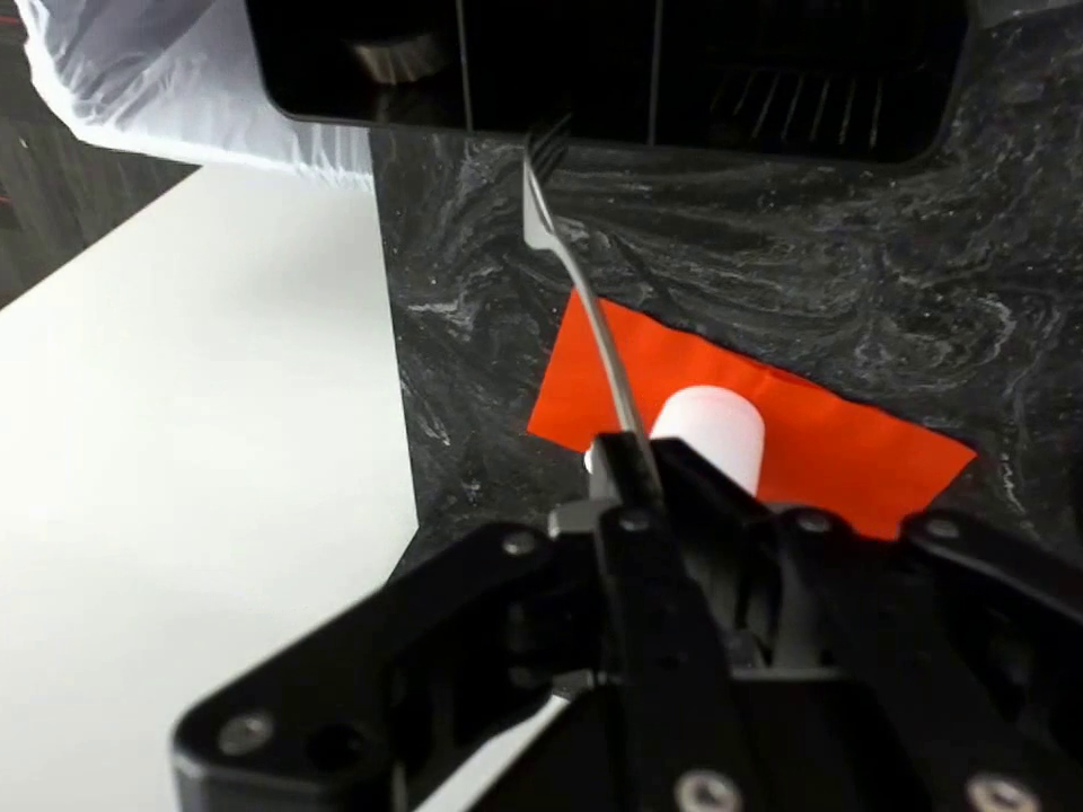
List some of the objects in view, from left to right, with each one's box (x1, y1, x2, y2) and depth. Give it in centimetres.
white plastic bag: [17, 0, 372, 188], 78.4 cm
black utensil tray: [248, 0, 971, 165], 33.1 cm
orange napkin: [529, 294, 975, 539], 49.7 cm

